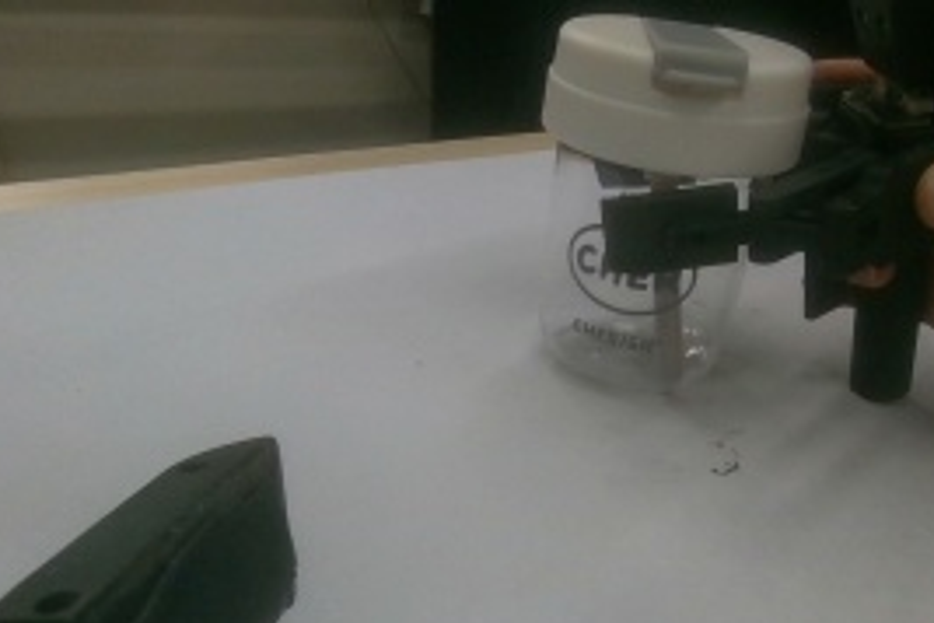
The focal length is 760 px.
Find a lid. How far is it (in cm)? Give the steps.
Location: (680, 96)
Endpoints: (547, 80), (806, 116)
Size in the image = √((806 − 547)² + (116 − 80)²) = 261 px
Real size ≈ 7.7 cm
Distance from the camera = focal length × real size / size in the image = 760 × 7.7 / 261 = 22.4 cm
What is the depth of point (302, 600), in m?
0.182
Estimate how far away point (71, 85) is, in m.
1.265
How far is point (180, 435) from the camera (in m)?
0.226
